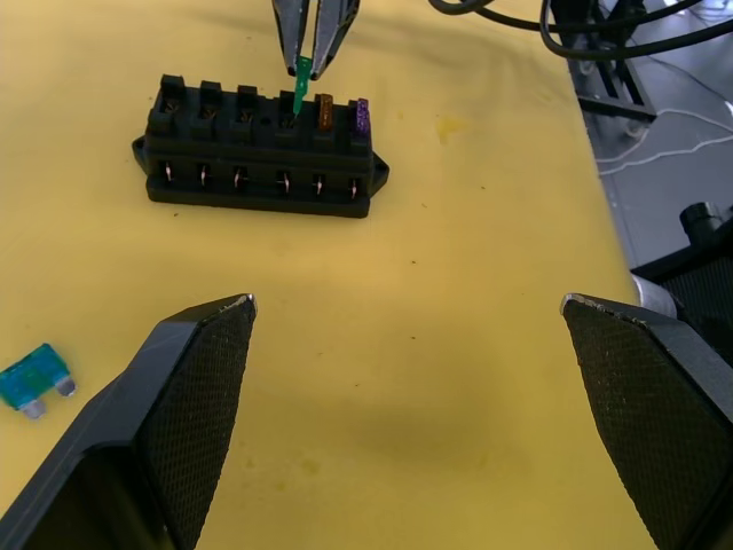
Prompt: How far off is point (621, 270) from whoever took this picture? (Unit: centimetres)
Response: The camera is 21.4 centimetres from point (621, 270).

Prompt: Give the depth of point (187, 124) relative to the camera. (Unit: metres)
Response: 0.177 metres, roughly.

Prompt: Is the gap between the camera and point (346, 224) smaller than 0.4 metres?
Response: yep

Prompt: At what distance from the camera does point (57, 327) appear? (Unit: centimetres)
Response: About 15.4 centimetres from the camera.

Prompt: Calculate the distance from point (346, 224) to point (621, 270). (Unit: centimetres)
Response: About 13.3 centimetres apart.

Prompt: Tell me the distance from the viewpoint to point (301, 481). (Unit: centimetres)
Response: 14.2 centimetres, roughly.

